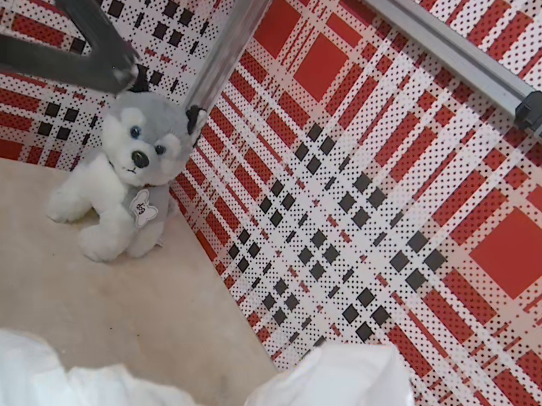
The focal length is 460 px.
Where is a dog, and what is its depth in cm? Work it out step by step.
Pixel: (122, 176)
Edges: (85, 255), (165, 98)
Size in the image = √((165 - 85)² + (255 - 98)²) = 176 px
Actual size ≈ 22.4 cm
Distance from the camera = focal length × actual size / size in the image = 460 × 22.4 / 176 = 58.5 cm
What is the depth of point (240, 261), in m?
0.801
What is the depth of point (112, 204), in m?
0.604
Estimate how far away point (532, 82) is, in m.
0.495
